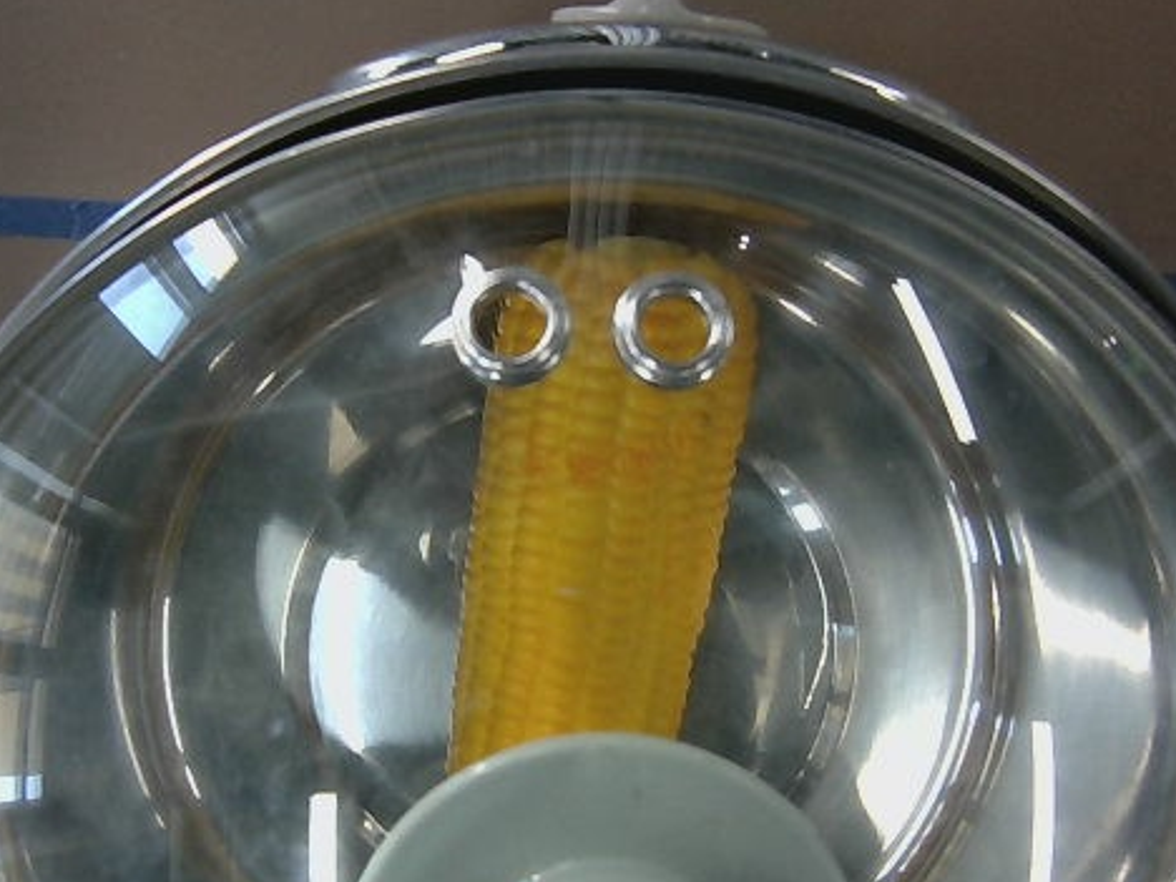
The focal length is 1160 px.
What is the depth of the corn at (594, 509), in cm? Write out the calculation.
Real span ≈ 4.9 cm
Edges: (475, 492), (721, 528)
Apparent span = √((721 - 475)² + (528 - 492)²) = 249 px
Distance from the camera = focal length · real span / apparent span = 1160 · 4.9 / 249 = 22.8 cm
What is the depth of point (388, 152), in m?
0.168
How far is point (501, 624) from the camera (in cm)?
22.9
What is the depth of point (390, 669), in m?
0.282
